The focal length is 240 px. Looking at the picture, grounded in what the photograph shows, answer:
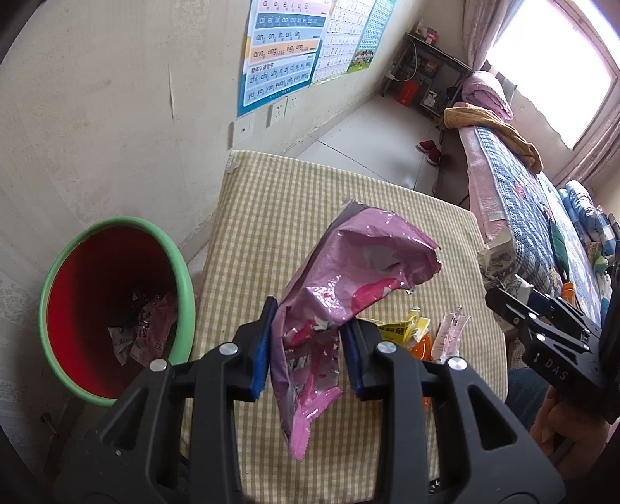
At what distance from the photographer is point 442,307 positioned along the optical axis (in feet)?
1.093

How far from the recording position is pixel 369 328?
0.300 ft

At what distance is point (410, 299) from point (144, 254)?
40.4 centimetres

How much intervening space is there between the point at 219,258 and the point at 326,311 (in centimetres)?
22.9

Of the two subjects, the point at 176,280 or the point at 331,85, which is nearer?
the point at 176,280

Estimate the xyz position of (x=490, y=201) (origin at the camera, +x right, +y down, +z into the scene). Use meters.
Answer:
(0.558, -0.127, 0.567)

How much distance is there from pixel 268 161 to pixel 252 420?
1.278 ft

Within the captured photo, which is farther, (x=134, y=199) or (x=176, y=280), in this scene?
(x=134, y=199)

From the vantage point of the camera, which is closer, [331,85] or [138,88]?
[138,88]

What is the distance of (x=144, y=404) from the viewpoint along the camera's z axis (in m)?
0.048

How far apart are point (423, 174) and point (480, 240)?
103.3 cm

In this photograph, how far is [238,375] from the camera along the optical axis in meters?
0.068

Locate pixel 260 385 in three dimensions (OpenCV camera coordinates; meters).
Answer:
(-0.016, 0.048, 0.069)

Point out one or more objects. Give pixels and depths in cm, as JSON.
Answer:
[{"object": "table", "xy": [278, 217], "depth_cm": 34.3}, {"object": "crumpled pink foil wrapper", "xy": [348, 279], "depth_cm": 10.8}]

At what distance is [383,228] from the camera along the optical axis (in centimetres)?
11.9

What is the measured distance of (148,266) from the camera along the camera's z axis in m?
0.326

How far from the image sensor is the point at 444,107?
1.773 metres

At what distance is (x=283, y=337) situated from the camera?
0.311 feet
